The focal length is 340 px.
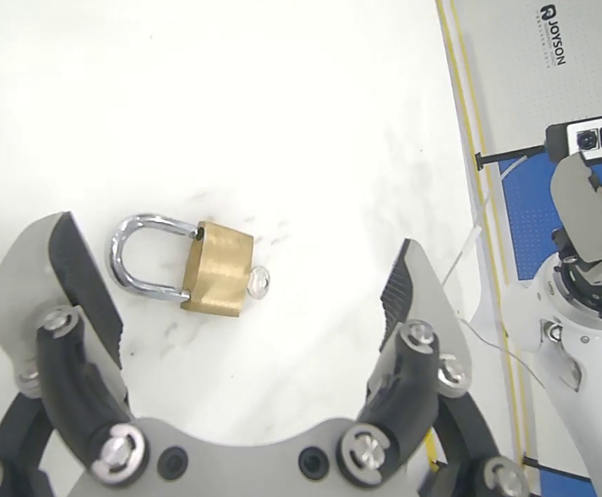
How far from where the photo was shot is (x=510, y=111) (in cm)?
270.3

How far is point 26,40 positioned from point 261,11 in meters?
0.147

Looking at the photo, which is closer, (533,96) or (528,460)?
(533,96)

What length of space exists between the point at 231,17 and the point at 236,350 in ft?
0.643

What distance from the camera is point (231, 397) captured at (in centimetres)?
18.8

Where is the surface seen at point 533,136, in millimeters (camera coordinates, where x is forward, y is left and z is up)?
(2684, -1755, 847)

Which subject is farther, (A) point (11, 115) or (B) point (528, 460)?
(B) point (528, 460)

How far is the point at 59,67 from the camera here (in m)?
0.118

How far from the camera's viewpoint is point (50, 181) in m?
0.117

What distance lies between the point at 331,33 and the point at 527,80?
9.790 feet

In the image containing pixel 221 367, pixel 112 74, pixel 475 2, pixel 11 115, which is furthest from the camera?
pixel 475 2

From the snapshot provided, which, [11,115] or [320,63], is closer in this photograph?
[11,115]

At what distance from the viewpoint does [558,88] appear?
244.6cm

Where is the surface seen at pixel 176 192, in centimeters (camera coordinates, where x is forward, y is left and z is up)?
(15.9, 6.2, 2.8)

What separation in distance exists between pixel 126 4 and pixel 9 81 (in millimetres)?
69

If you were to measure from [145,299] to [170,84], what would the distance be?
108mm

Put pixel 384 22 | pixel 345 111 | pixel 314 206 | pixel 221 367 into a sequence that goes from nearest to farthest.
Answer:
pixel 221 367 → pixel 314 206 → pixel 345 111 → pixel 384 22

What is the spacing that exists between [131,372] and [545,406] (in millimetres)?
4525

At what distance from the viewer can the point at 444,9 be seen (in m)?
2.586

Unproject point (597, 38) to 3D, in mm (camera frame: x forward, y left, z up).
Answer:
(2185, -1910, 1339)

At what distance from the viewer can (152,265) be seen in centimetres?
15.0

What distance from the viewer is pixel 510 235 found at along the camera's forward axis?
3004mm

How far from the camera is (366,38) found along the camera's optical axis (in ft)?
1.011
